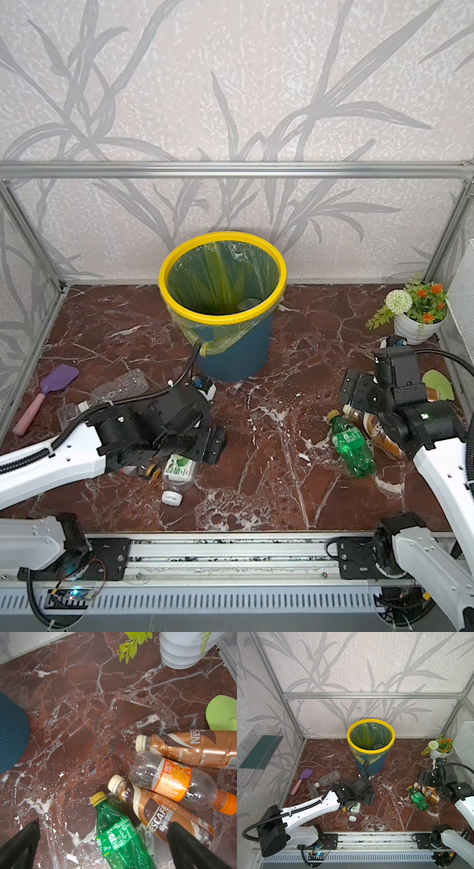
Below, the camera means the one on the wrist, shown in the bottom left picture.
How would you describe where the green spatula at 231,716 is, relative to the fingers, on all three gripper axes?
Right: 9.6 in, up: 1.2 in, forward: 7.6 in
To center the gripper on the green bottle at 117,837, go left or right?
Right
From what the wrist cam shows, up or down to be dead-on the green bottle at 117,837?
Down
I need the approach-axis distance from the fingertips to the green bottle at 117,837.
About 3.0 in
